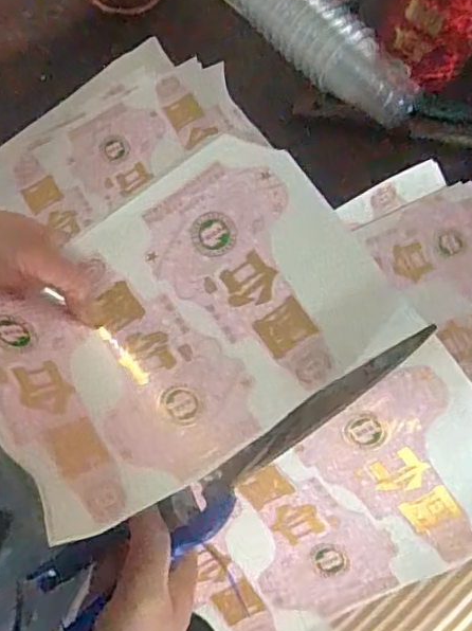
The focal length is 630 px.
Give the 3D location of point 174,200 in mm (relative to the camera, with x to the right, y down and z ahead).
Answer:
(-40, -73, 398)

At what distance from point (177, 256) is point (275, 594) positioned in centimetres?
24.9

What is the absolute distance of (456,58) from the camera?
511 millimetres

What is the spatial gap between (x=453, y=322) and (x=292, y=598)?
0.241 m

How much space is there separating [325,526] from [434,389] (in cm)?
12.3

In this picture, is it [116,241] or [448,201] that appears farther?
[448,201]

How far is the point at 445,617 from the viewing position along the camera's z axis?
0.508m

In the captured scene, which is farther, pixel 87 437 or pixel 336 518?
pixel 336 518

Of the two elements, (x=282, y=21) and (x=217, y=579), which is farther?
(x=282, y=21)

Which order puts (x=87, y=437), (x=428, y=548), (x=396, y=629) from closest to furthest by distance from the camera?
(x=87, y=437) → (x=428, y=548) → (x=396, y=629)

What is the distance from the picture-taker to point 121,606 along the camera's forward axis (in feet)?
1.144

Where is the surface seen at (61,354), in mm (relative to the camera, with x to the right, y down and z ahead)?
(-98, 22, 356)

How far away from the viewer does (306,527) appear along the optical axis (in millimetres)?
447

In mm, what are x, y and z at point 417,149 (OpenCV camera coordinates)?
(161, -148, 567)

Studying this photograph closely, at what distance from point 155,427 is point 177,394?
2.7cm

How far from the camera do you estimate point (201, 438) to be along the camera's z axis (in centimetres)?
37.5

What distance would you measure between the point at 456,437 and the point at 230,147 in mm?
224

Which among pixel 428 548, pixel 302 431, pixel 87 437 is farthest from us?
pixel 428 548

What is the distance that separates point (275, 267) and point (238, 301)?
3.1 cm

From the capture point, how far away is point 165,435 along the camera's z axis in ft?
1.199

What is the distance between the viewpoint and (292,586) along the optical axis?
0.468 m

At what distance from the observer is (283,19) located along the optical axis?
0.551m

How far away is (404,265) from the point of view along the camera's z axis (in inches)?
21.38
